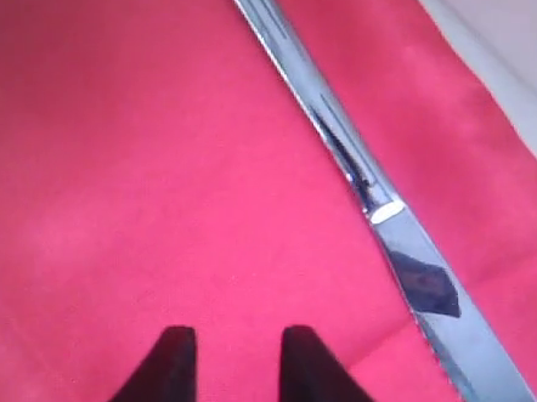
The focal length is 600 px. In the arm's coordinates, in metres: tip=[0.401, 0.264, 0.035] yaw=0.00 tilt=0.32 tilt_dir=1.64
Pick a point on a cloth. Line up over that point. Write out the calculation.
Cloth: pixel (136, 181)
Going straight down, the gripper lands at: (242, 316)
Error right in the picture ≈ -0.030 m
Error up in the picture ≈ 0.037 m
Picture right, in the arm's axes = (cos(yaw), sin(yaw)) = (cos(0.00), sin(0.00)) = (1.000, 0.000)
Picture up, in the arm's axes = (-sin(yaw), cos(yaw)) = (0.000, 1.000)
Move = error right × picture right + error up × picture up = -0.030 × (1.000, 0.000) + 0.037 × (0.000, 1.000) = (-0.030, 0.037) m
Goal = tip + move = (0.401, 0.264) + (-0.030, 0.037) = (0.371, 0.301) m
Length of the move = √((-0.030)² + 0.037²) = 0.048 m
Already lined up (within 0.02 m)? 0.048 ≥ 0.02, so no
